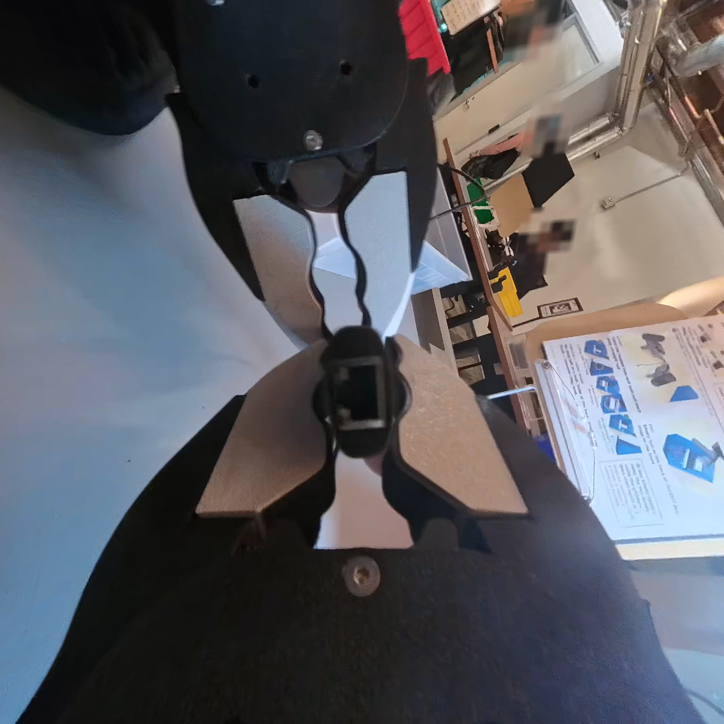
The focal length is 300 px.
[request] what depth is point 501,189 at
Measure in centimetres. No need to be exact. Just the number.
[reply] 199
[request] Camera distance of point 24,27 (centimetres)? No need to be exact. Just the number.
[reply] 13
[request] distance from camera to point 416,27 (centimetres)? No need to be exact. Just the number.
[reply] 61
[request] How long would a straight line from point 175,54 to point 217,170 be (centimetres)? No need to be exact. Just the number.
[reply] 5
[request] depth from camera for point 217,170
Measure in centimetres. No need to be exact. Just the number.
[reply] 11
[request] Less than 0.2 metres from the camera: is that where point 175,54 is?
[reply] yep
